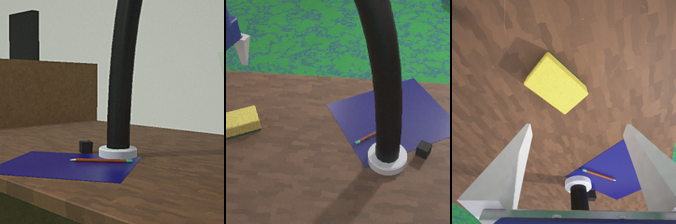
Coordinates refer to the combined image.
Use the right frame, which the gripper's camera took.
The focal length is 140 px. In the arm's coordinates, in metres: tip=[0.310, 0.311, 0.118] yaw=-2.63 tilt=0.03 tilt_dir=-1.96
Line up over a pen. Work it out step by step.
Pen: at (598, 174)
Spot straight below the gripper: (571, 84)
Gap right in the picture ≈ 0.095 m
Gap up in the picture ≈ -0.327 m
Picture right, in the arm's axes = (cos(yaw), sin(yaw)) = (cos(-2.63), sin(-2.63)) = (-0.872, -0.490)
Picture up, in the arm's axes = (-sin(yaw), cos(yaw)) = (0.490, -0.872)
Move = gap right × picture right + gap up × picture up = 0.095 × (-0.872, -0.490) + (-0.327) × (0.490, -0.872) = (-0.243, 0.239) m
New position = tip + move = (0.310, 0.311) + (-0.243, 0.239) = (0.067, 0.550) m
Distance to move = √((-0.243)² + 0.239²) = 0.341 m
Lined up already (within 0.02 m)? 0.341 ≥ 0.02, so no
